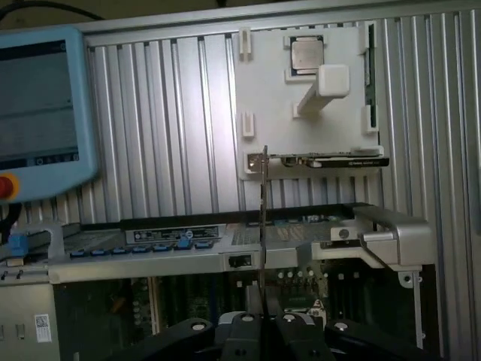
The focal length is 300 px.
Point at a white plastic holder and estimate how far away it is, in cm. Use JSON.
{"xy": [329, 86], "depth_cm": 26.9}
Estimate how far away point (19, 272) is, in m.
0.265
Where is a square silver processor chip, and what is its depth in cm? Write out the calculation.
Location: (306, 48)
Endpoints: (307, 36), (307, 74)
Size in the image = 74 - 36 = 38 px
Real size ≈ 5.0 cm
Distance = focal length · real size / size in the image = 300 · 5.0 / 38 = 39.5 cm
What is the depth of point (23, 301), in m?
0.269
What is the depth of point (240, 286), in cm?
41.2
